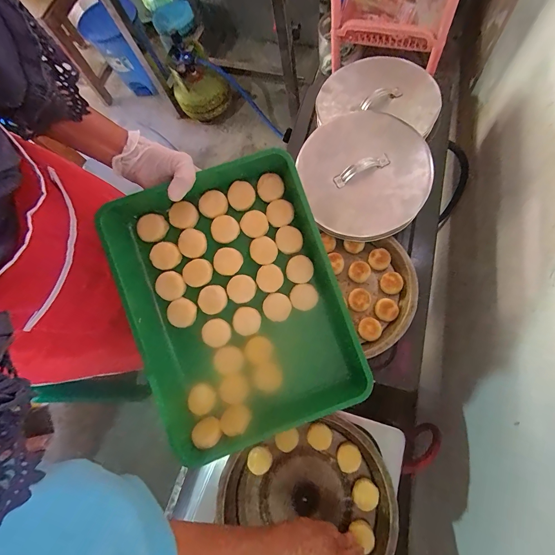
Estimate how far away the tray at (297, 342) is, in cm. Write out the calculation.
Opposite edges: (200, 172), (292, 428)
True span ≈ 38.0 cm
Apparent span = √((292 - 200)² + (428 - 172)²) = 272 px
Focal length ≈ 300 px
Depth = focal length × true span / apparent span = 300 × 38.0 / 272 = 41.9 cm
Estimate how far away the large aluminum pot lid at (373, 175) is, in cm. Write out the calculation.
Opposite edges: (296, 168), (433, 168)
True span ≈ 26.0 cm
Apparent span = 433 - 296 = 137 px
Depth = focal length × true span / apparent span = 300 × 26.0 / 137 = 56.9 cm
